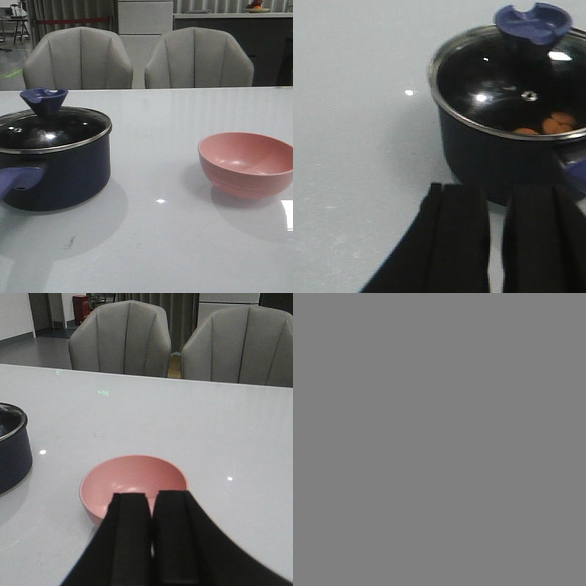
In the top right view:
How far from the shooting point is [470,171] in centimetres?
38.2

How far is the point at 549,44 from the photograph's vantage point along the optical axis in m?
0.334

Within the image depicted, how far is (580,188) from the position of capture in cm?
30.1

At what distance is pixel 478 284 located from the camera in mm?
85

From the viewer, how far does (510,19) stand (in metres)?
0.356

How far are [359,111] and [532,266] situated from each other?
42.7 centimetres

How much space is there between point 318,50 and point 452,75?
0.250 meters

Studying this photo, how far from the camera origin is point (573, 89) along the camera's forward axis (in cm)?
39.4

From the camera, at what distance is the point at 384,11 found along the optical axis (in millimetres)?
668

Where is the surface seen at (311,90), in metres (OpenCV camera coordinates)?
(-0.141, -0.063, 0.537)

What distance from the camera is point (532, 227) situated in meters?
0.099

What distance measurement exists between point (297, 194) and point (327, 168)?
0.036 meters

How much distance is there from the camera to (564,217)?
97 mm

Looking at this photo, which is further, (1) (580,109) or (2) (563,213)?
(1) (580,109)

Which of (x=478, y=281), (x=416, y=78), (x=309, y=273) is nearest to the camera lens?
(x=478, y=281)

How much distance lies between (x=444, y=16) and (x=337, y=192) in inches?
12.92

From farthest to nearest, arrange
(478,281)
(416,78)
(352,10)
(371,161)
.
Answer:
1. (352,10)
2. (416,78)
3. (371,161)
4. (478,281)

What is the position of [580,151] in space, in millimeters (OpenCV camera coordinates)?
(99, 4, 320)

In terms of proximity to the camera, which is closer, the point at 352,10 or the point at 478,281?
the point at 478,281

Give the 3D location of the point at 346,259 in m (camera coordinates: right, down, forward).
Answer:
(-0.068, 0.084, 0.373)

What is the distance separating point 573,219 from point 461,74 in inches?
13.20

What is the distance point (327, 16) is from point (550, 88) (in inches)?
15.29

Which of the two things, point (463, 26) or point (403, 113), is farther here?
point (463, 26)
